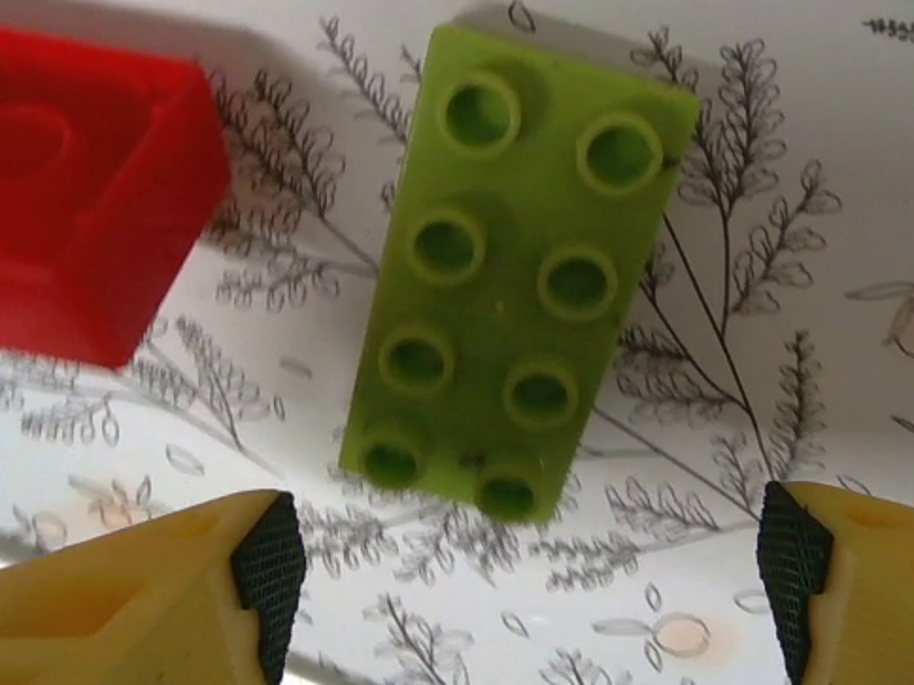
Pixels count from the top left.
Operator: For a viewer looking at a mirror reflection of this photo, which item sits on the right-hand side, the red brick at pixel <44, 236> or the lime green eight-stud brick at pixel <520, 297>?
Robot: the red brick
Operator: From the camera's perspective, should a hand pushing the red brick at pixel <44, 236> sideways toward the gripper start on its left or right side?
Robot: left
